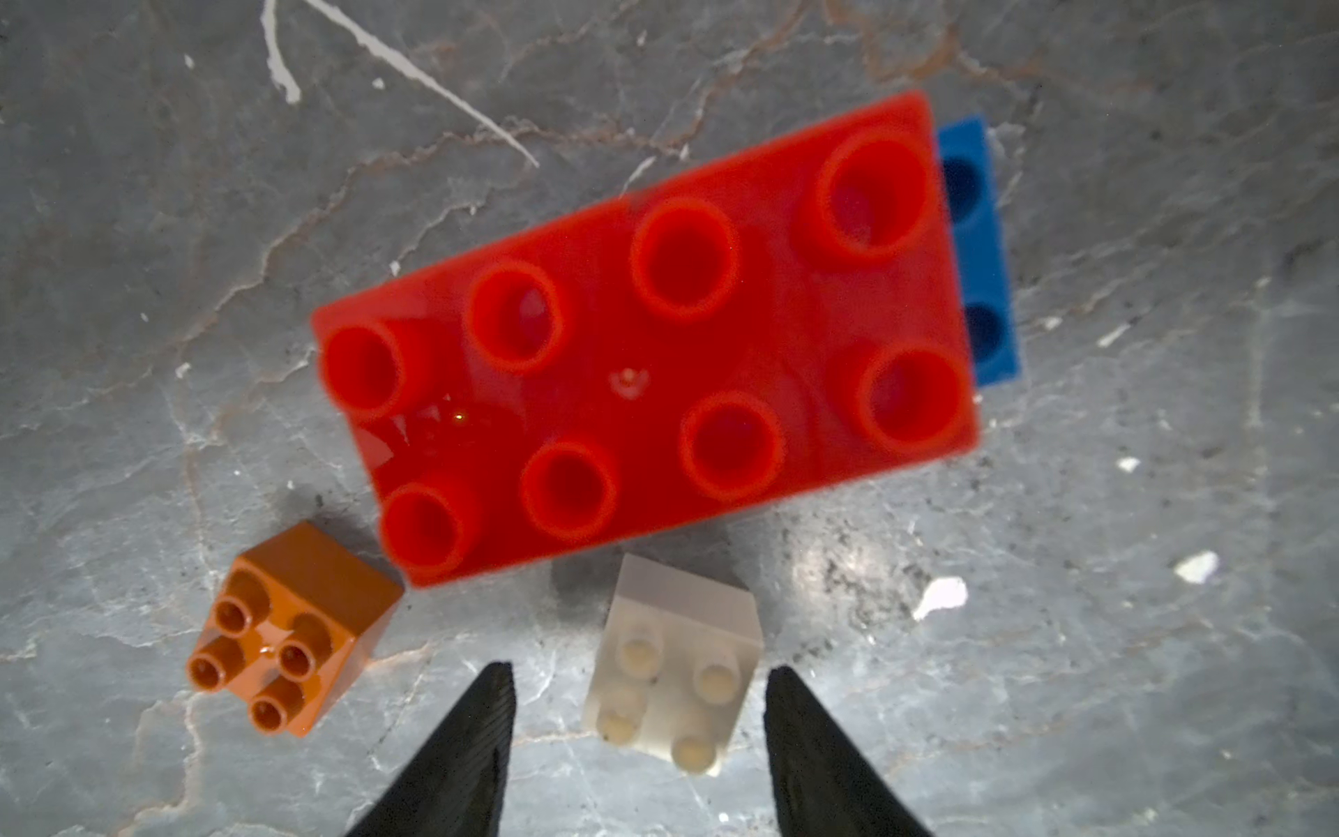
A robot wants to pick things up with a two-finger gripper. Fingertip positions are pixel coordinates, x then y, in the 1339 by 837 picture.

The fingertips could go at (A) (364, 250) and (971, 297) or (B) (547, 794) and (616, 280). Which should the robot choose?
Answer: A

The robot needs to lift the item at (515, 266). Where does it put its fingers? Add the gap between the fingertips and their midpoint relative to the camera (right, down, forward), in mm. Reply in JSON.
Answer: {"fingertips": [[600, 158], [699, 529]], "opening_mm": 54, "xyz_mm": [1, -9, 71]}

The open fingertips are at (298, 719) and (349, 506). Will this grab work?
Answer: Yes

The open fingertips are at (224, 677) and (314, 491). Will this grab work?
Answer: Yes

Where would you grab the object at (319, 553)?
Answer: [[212, 553], [406, 681]]

